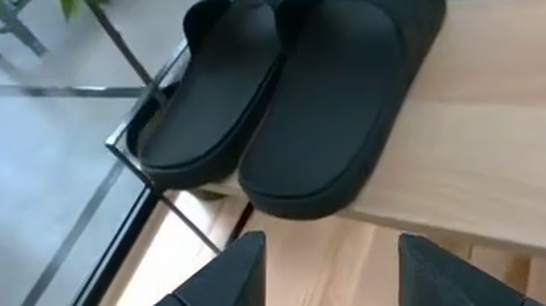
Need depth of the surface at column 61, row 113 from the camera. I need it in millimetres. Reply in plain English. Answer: The surface at column 61, row 113 sits 2652 mm from the camera.
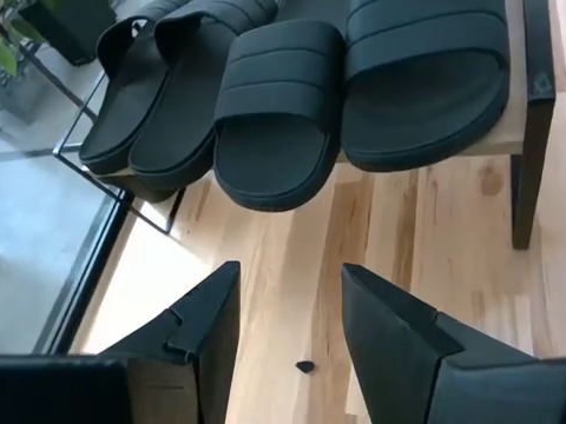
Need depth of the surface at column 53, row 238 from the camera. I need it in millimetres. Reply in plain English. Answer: The surface at column 53, row 238 sits 2025 mm from the camera.
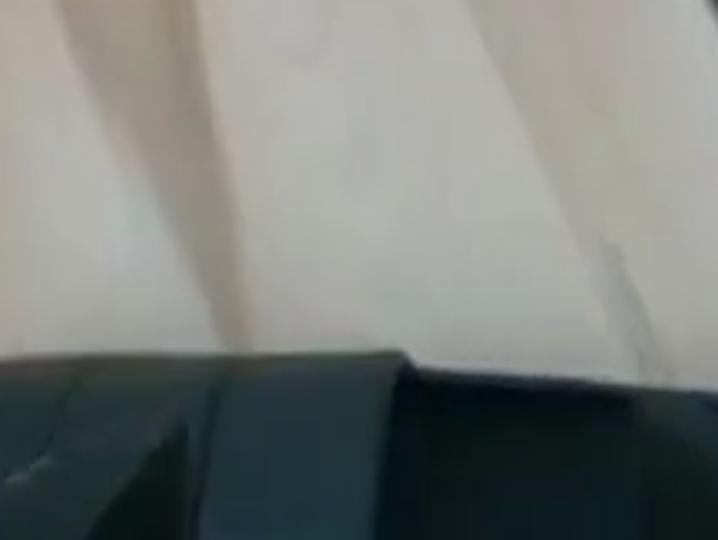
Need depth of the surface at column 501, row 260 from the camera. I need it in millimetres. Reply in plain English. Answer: The surface at column 501, row 260 sits 214 mm from the camera.
